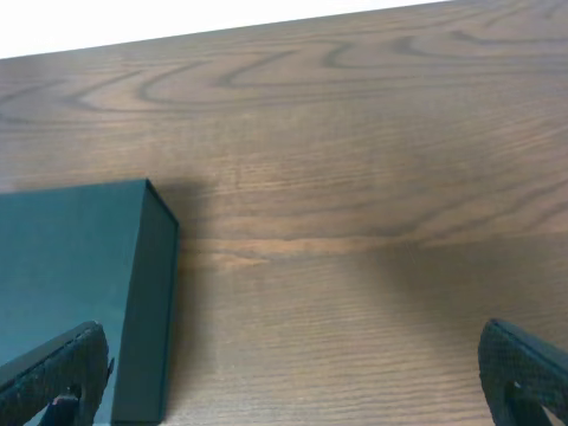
camera depth of the surface at (317, 391) ... 0.303 meters
est. distance the surface at (294, 395) to the surface at (510, 270) ... 0.215 meters
point-to-point distance the surface at (310, 373)–the surface at (334, 309) ... 0.056 meters
